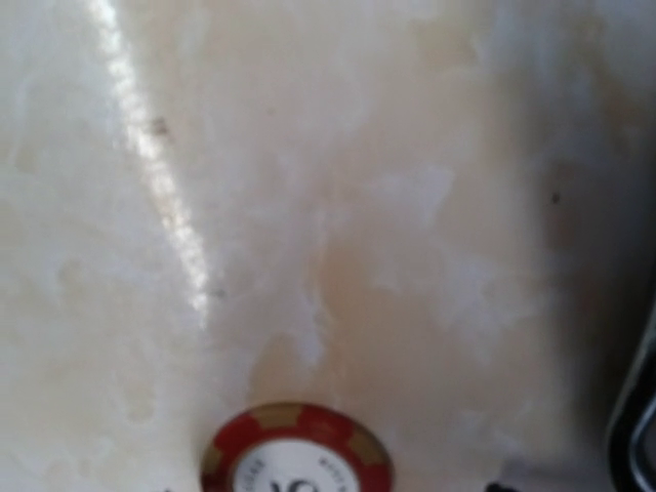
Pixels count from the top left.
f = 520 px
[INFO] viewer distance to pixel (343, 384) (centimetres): 9.9
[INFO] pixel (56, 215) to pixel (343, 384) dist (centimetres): 6.4
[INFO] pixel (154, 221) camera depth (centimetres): 9.3
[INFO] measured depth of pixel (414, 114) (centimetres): 8.6
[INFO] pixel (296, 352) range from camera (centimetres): 9.8
